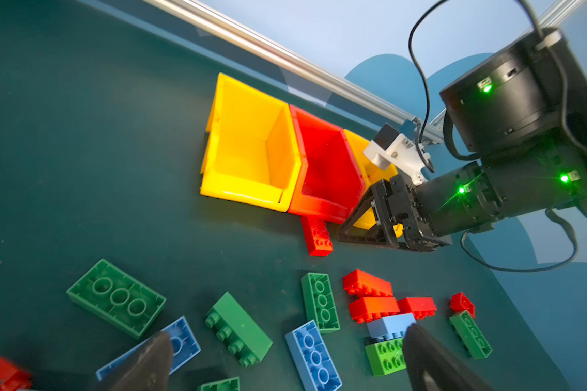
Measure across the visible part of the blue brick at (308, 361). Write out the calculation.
Real size ≈ 3.7 cm
Edge pixels: (296, 367), (328, 353)
Apparent size = √((328 - 296)² + (367 - 353)²) = 35 px
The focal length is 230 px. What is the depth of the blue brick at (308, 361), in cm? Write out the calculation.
Depth = focal length × real size / apparent size = 230 × 3.7 / 35 = 24.3 cm
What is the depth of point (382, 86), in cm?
67.1
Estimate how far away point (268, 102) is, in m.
0.363
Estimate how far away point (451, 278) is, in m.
0.478
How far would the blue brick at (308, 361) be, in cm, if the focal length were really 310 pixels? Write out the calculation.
Depth = focal length × real size / apparent size = 310 × 3.7 / 35 = 32.8 cm
